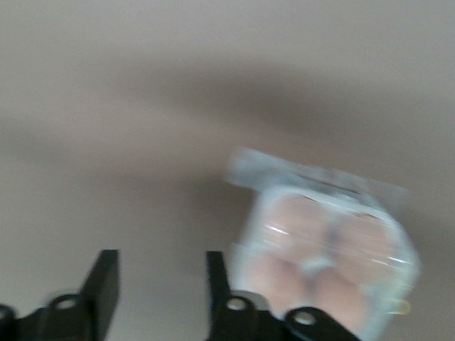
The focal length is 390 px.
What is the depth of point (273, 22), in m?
0.265
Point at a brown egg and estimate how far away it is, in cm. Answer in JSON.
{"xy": [294, 234], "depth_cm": 26.7}
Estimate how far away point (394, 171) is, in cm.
29.3
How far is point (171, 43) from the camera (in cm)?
27.5
